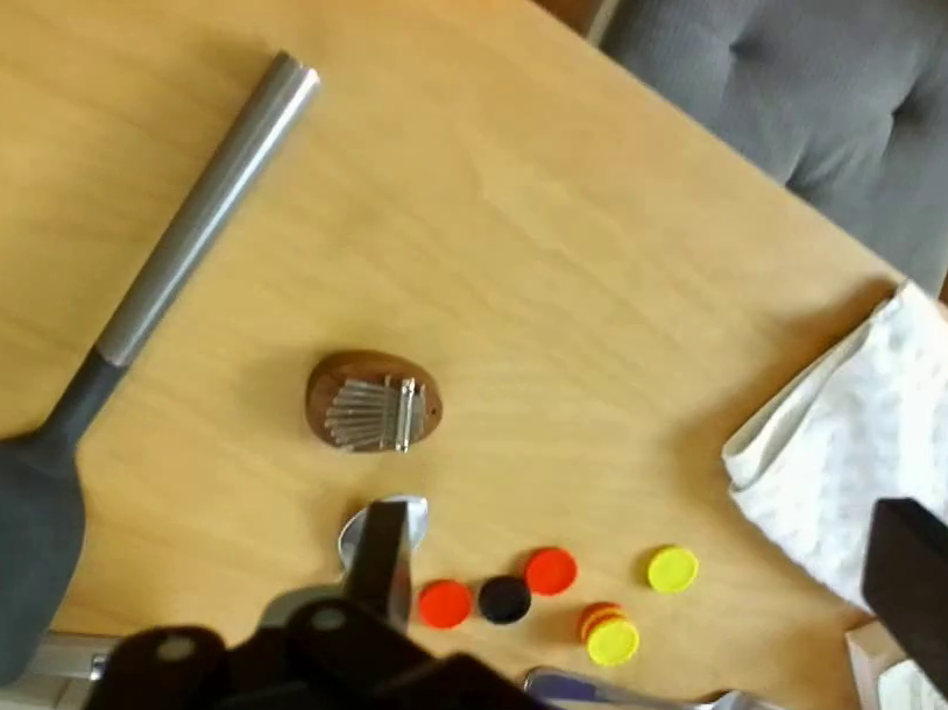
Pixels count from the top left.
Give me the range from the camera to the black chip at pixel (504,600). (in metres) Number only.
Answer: 0.508
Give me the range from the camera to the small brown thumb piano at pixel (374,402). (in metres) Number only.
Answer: 0.429
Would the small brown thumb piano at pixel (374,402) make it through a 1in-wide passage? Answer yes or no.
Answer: No
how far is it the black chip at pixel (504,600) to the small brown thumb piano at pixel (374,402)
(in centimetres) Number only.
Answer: 15.6
